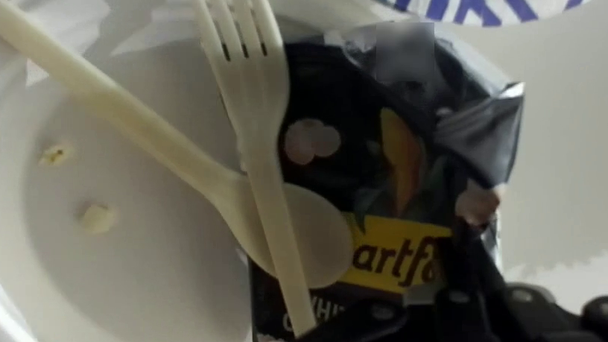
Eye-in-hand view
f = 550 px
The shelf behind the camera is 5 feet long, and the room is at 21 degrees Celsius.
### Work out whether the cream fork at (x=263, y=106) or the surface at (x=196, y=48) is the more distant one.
The surface at (x=196, y=48).

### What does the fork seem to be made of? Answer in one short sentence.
It seems to be made of plastic.

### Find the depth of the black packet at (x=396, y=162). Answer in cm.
15.5 cm.

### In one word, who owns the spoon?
Unknown

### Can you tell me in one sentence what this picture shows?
A pale fork and spoon lie crossed over a white dish with a few crumbs and a crumpled black packet, with dark gripper parts at the lower right.

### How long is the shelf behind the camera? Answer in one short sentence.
The shelf is 5 feet long.

